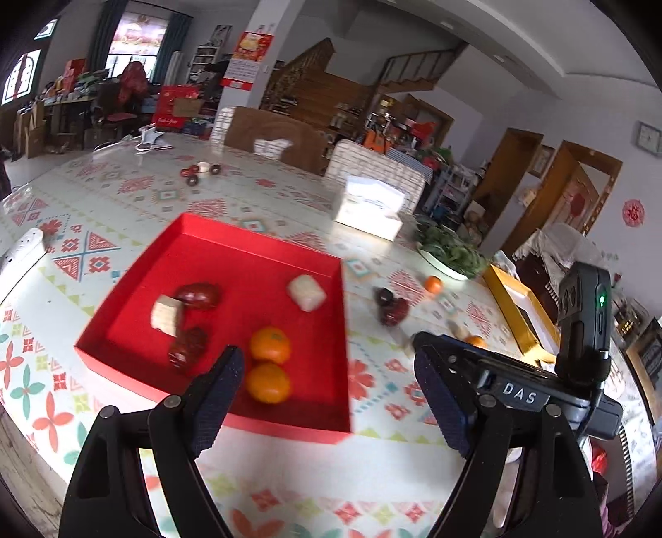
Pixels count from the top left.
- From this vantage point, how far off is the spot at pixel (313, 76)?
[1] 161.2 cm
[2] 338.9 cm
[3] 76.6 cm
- 2
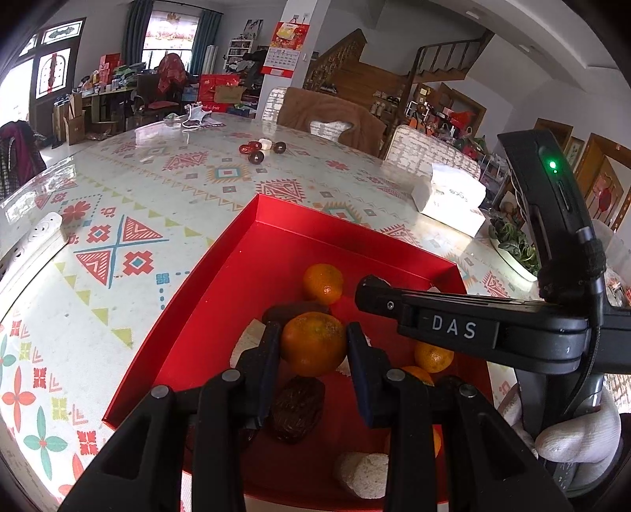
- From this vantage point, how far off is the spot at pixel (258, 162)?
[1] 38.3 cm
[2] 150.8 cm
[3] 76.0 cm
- 1
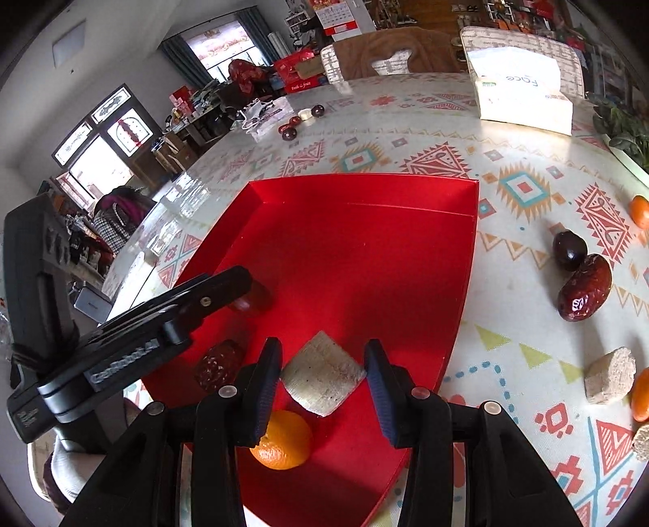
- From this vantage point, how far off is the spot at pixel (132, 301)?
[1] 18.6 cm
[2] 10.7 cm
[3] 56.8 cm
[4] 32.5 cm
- 4
